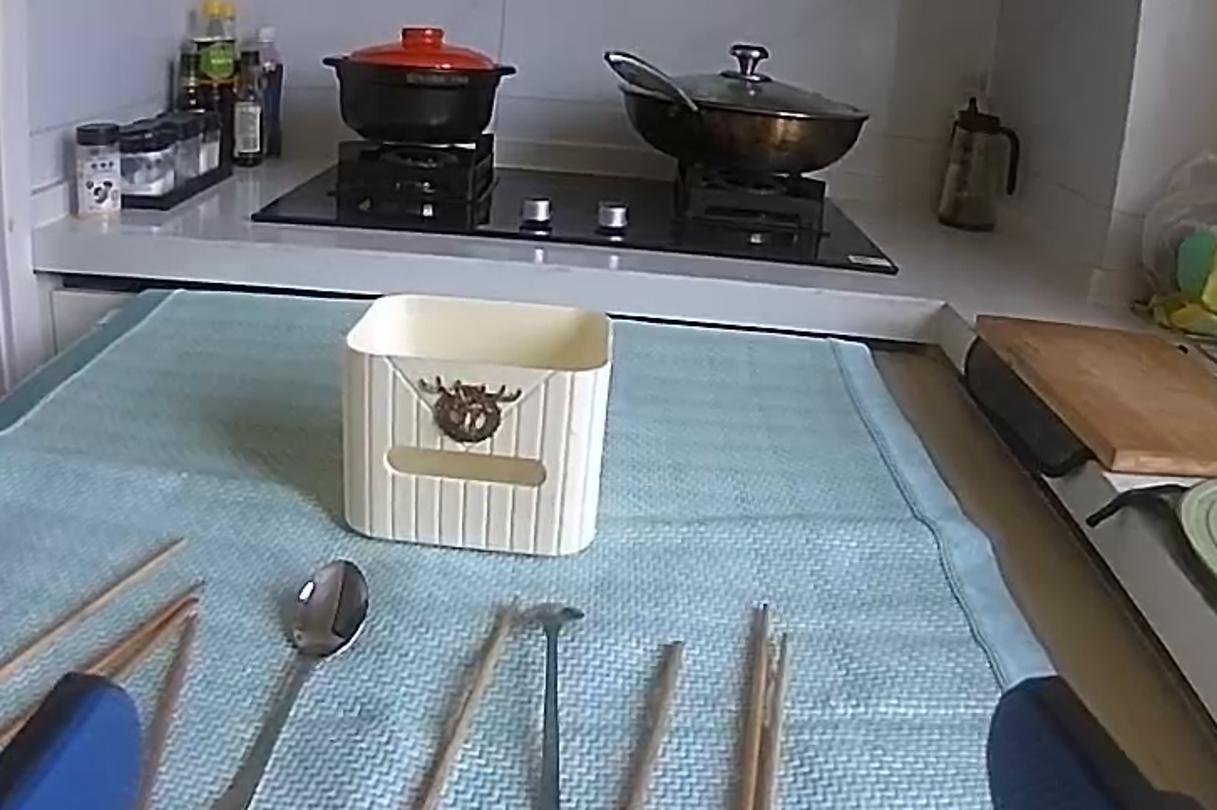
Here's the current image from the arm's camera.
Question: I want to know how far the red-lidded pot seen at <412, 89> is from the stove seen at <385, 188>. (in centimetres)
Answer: About 13.2 centimetres.

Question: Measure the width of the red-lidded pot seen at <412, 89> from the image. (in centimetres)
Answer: About 20.7 centimetres.

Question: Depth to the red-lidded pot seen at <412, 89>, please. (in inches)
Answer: Roughly 49.4 inches.

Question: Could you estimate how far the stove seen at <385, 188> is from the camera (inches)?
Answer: Close to 50.9 inches.

